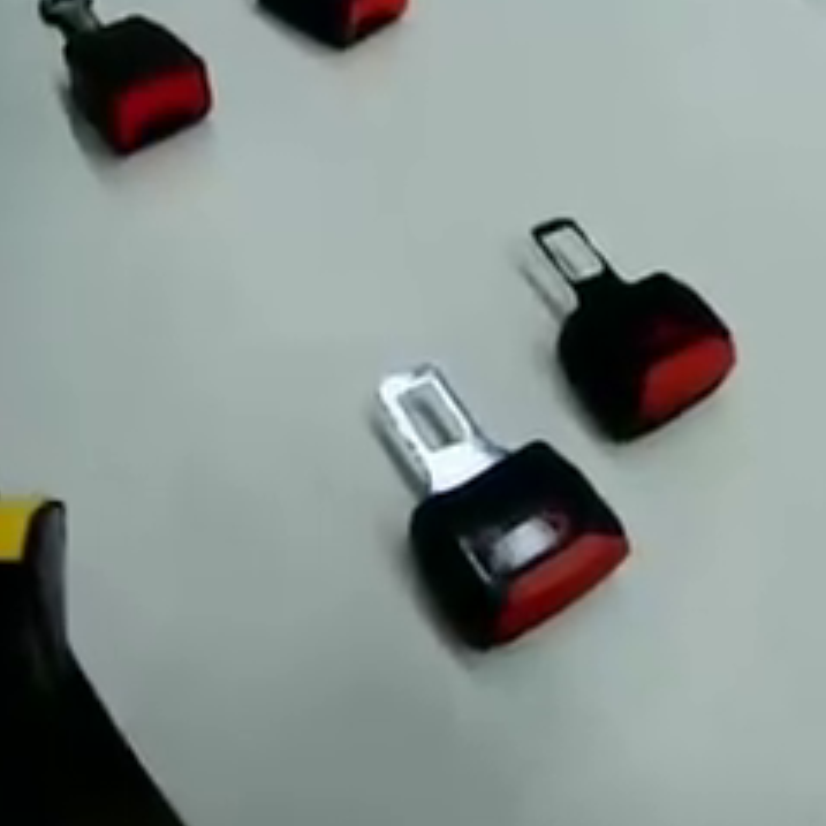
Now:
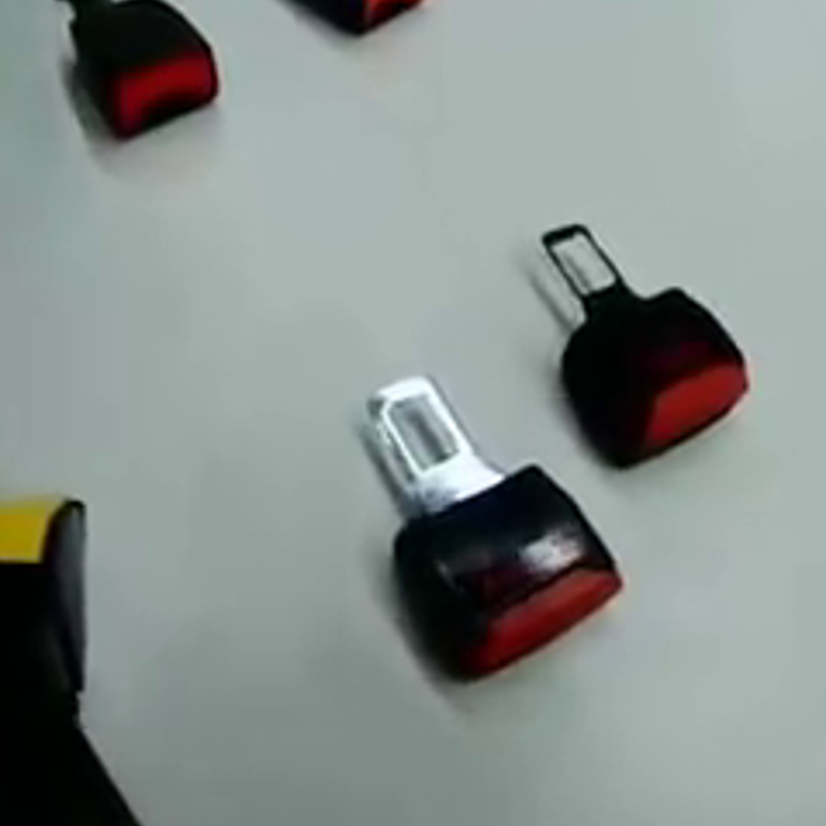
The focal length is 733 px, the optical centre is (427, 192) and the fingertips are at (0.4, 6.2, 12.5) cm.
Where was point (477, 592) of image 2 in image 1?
[492, 563]
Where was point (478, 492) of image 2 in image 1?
[488, 469]
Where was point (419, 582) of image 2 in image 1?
[436, 557]
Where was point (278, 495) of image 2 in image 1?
[293, 483]
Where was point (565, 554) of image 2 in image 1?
[575, 523]
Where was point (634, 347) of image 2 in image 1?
[625, 329]
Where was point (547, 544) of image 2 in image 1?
[558, 514]
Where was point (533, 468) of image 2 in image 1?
[540, 443]
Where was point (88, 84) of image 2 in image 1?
[84, 104]
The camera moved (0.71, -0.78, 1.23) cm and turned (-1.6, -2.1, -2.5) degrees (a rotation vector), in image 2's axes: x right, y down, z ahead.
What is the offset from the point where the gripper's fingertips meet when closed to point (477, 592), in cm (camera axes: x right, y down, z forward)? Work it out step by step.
In image 1: (492, 563)
Lens distortion: too large to triangulate
Depth ≈ 16.5 cm
Right of the camera ≈ 1.3 cm
Down from the camera ≈ 10.1 cm
Offset = (right, down, depth) − fingertips = (1.3, 10.1, 16.5) − (0.4, 6.2, 12.5) = (0.9, 3.9, 4.0) cm
Between the fingers? no
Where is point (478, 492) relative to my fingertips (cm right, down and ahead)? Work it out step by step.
In image 1: (488, 469)
Lens distortion: too large to triangulate
Depth ≈ 18.9 cm
Right of the camera ≈ 1.4 cm
Down from the camera ≈ 8.2 cm
Offset = (right, down, depth) − fingertips = (1.4, 8.2, 18.9) − (0.4, 6.2, 12.5) = (1.0, 2.0, 6.4) cm
Between the fingers? no
